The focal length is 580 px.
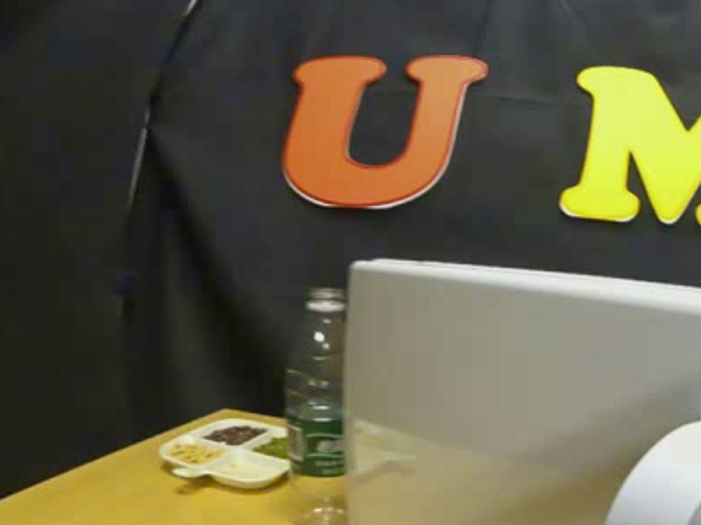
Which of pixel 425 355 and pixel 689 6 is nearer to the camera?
pixel 425 355

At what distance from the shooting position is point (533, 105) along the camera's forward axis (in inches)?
31.53

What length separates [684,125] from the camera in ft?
2.37

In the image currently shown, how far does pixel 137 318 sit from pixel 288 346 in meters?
0.27

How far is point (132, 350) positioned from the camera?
0.88 meters

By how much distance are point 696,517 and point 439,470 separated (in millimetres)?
142

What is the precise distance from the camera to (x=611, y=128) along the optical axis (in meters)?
0.76

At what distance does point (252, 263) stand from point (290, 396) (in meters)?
0.46

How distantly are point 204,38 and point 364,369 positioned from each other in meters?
0.89

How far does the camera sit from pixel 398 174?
2.748ft

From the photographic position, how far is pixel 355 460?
32.3 centimetres

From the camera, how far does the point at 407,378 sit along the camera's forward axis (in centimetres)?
25.1

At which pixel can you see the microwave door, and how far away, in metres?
[581, 437], 0.139 metres

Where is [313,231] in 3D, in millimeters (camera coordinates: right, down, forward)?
(-58, -53, 856)

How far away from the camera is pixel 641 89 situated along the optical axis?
0.75 meters

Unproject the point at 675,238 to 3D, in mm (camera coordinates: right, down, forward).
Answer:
(449, -52, 708)

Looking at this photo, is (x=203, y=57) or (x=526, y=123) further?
(x=203, y=57)

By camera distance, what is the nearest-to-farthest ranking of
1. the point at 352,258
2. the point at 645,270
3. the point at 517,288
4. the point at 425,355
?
the point at 517,288, the point at 425,355, the point at 645,270, the point at 352,258
